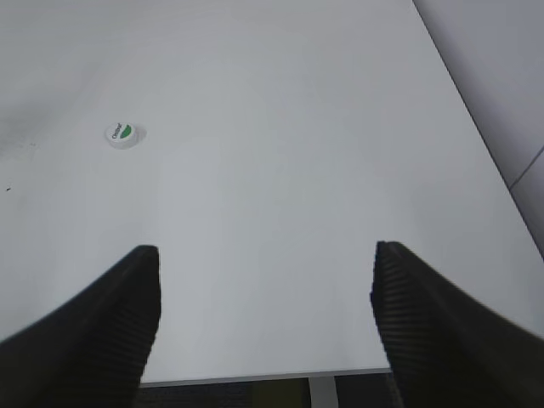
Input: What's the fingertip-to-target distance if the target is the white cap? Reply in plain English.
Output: Straight-line range from the fingertips to the white cap: 367 millimeters.
